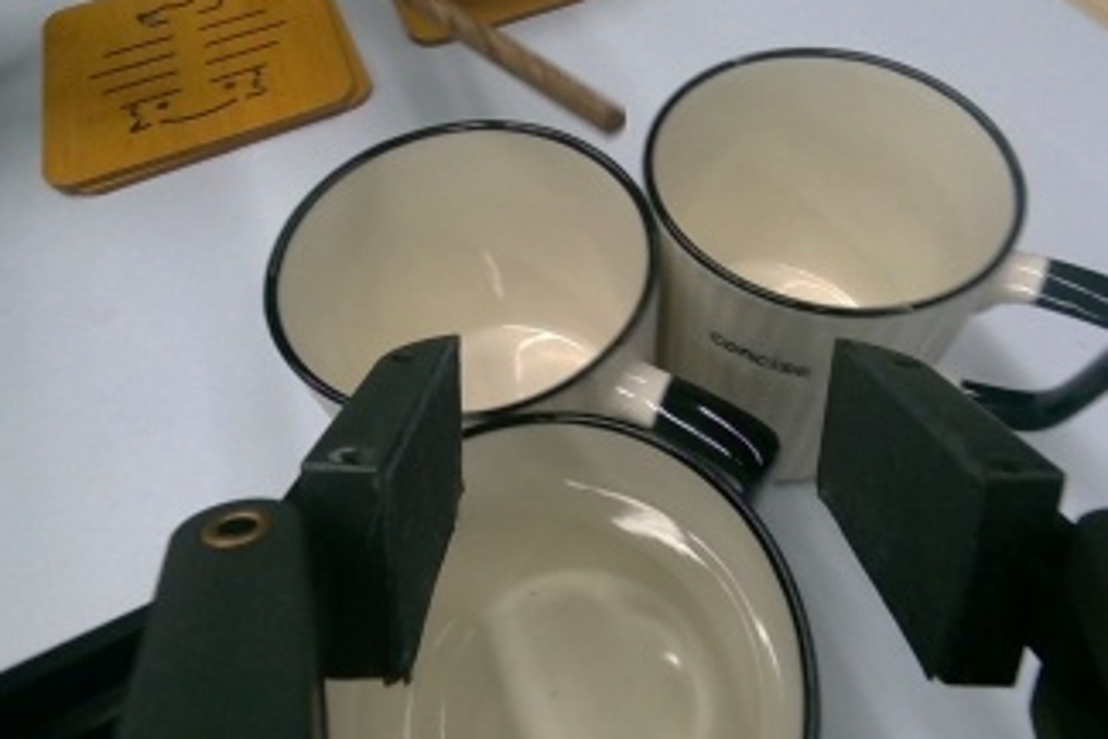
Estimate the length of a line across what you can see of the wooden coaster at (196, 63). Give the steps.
Real span ≈ 14.6 cm
Edges: (46, 114), (341, 14)
Span in the image = √((341 - 46)² + (114 - 14)²) = 311 px
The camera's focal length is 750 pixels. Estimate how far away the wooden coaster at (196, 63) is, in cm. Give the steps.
Distance from the camera = focal length × real span / span in the image = 750 × 14.6 / 311 = 35.2 cm
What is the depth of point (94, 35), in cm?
37.9
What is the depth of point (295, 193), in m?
0.317
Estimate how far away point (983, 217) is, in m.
0.176
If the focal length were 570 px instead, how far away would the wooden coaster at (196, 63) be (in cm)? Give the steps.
Distance from the camera = focal length × real span / span in the image = 570 × 14.6 / 311 = 26.8 cm
